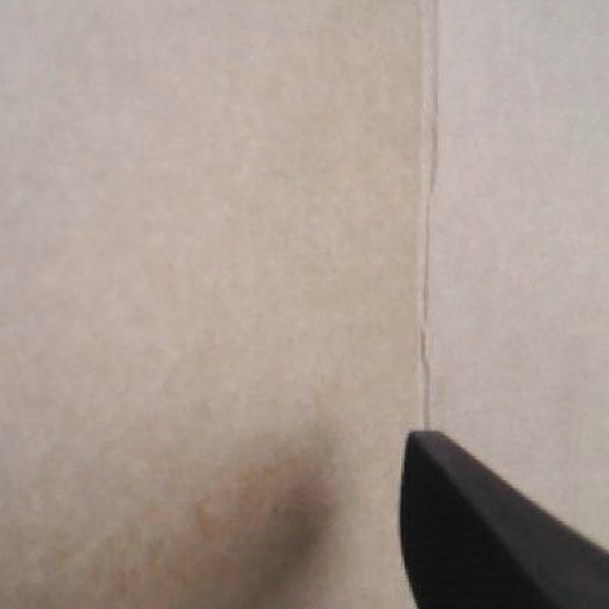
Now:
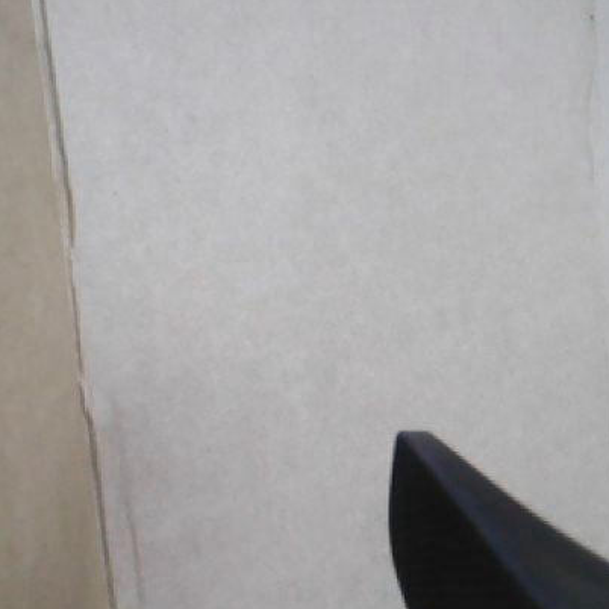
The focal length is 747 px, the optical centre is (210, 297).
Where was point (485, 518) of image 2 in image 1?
on the gripper
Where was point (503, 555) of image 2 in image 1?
on the gripper
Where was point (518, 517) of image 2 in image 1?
on the gripper
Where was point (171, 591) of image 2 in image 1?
out of view
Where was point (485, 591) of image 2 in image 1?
on the gripper
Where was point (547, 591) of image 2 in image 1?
on the gripper
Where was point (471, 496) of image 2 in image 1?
on the gripper
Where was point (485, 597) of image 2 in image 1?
on the gripper
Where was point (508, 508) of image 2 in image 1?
on the gripper
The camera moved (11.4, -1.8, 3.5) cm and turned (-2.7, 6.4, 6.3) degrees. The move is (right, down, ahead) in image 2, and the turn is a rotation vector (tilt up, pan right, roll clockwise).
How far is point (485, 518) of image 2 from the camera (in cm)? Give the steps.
Same point in image 1: it moves with the camera, so can't triangulate
Estimated depth ≈ 8.9 cm
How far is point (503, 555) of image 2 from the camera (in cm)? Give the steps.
Same point in image 1: it moves with the camera, so can't triangulate
Estimated depth ≈ 8.1 cm
